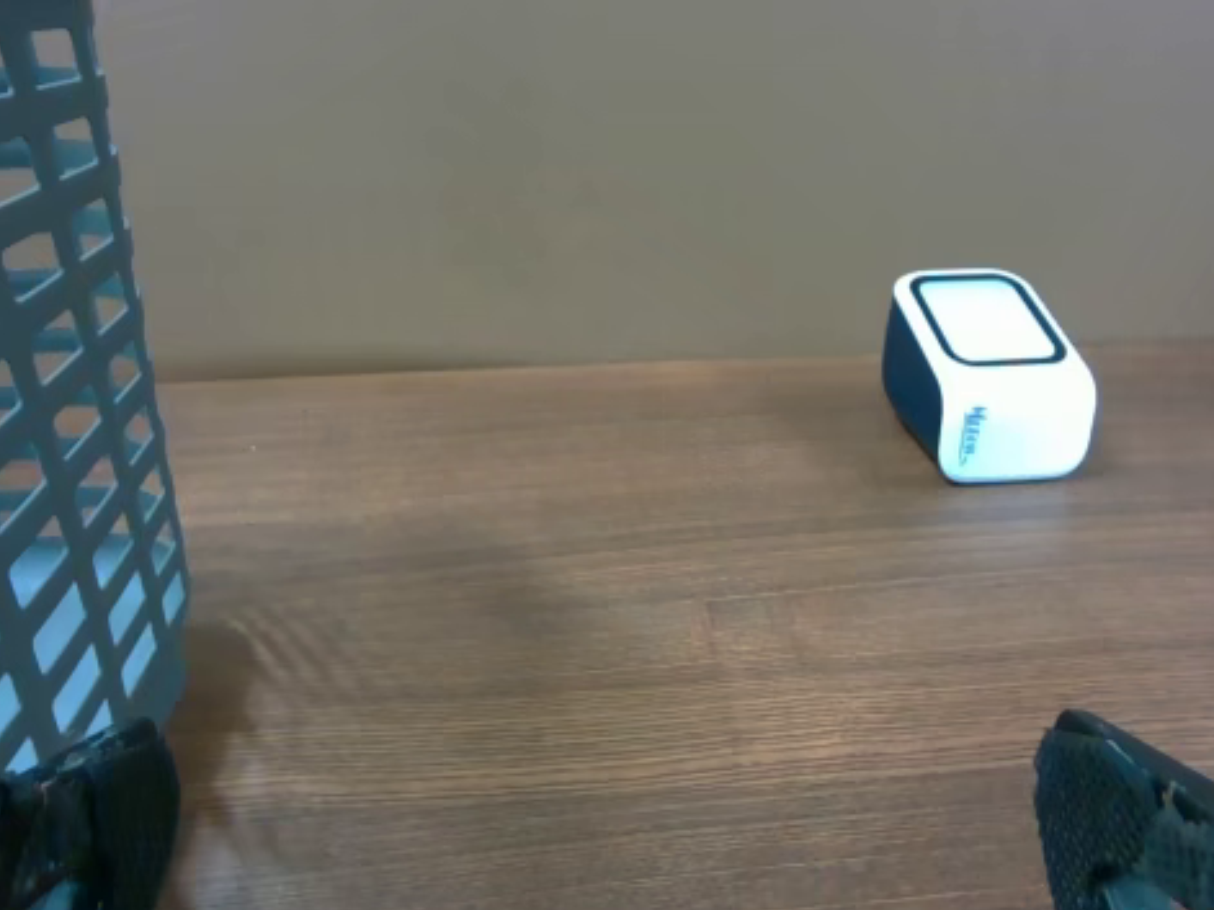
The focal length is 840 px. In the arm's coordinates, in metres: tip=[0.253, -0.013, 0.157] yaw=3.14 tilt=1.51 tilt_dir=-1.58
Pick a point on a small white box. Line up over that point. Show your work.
Small white box: at (988, 385)
Spot straight below the gripper: below the image
Error right in the image: about 0.202 m
Error up in the image: about 0.346 m
Image right, in the arm's axes = (cos(yaw), sin(yaw)) = (cos(3.14), sin(3.14)) = (-1.000, 0.002)
Image up, in the arm's axes = (-sin(yaw), cos(yaw)) = (-0.002, -1.000)
Move = error right * image right + error up * image up = 0.202 * (-1.000, 0.002) + 0.346 * (-0.002, -1.000) = (-0.203, -0.346) m
Target = tip + move = (0.253, -0.013) + (-0.203, -0.346) = (0.050, -0.359) m
Distance to move = sqrt((-0.203)^2 + (-0.346)^2) = 0.401 m
Already lined up (within 0.02 m)? 0.401 >= 0.02, so no
